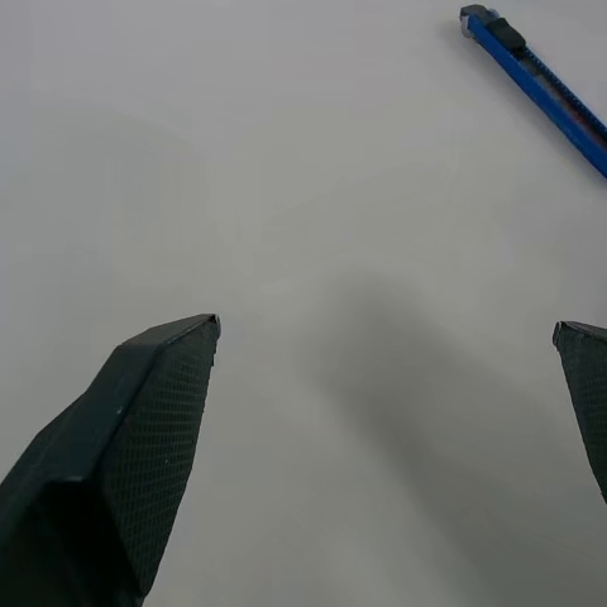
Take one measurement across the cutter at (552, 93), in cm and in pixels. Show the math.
Real size ≈ 1.2 cm
Edge pixels: (538, 107), (563, 83)
Apparent size = √((563 - 538)² + (107 - 83)²) = 35 px
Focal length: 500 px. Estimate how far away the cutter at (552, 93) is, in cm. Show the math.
Distance from the camera = focal length · real size / apparent size = 500 · 1.2 / 35 = 17.1 cm
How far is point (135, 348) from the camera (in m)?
0.073
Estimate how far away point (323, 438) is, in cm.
12.6
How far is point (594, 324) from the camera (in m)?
0.129
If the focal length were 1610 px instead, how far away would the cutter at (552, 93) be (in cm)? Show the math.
Distance from the camera = focal length · real size / apparent size = 1610 · 1.2 / 35 = 55.2 cm
